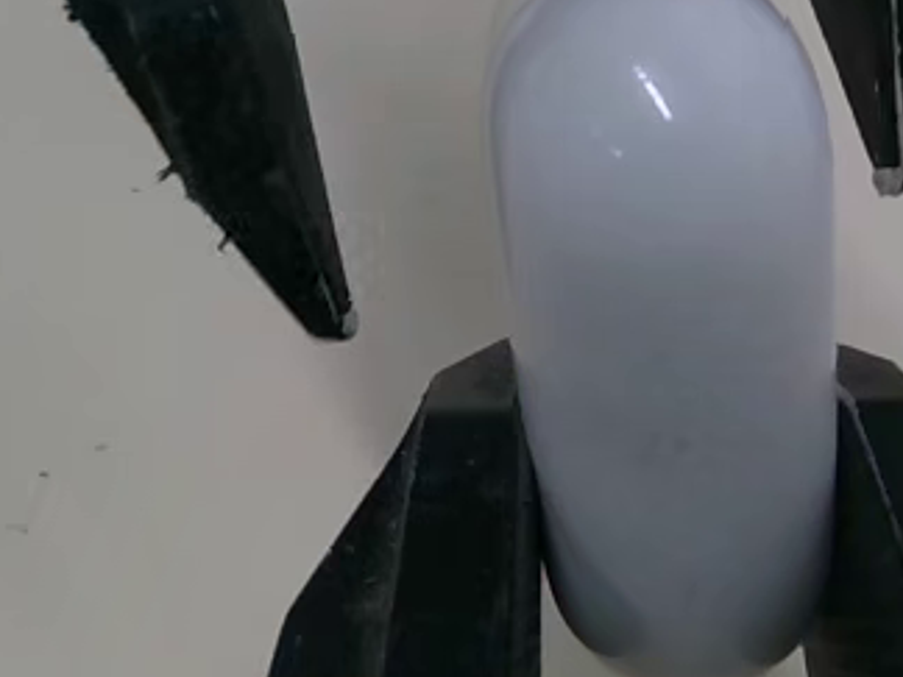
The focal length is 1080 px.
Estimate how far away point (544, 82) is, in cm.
6.8
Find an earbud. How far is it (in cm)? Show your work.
Position in the image: (659, 132)
Endpoints: (513, 320), (832, 285)
Span in the image = sqrt((832 - 513)^2 + (320 - 285)^2) = 321 px
Actual span: about 2.1 cm
Distance from the camera = focal length * actual span / span in the image = 1080 * 2.1 / 321 = 7.1 cm
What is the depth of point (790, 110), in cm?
6.9
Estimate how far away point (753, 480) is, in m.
0.07
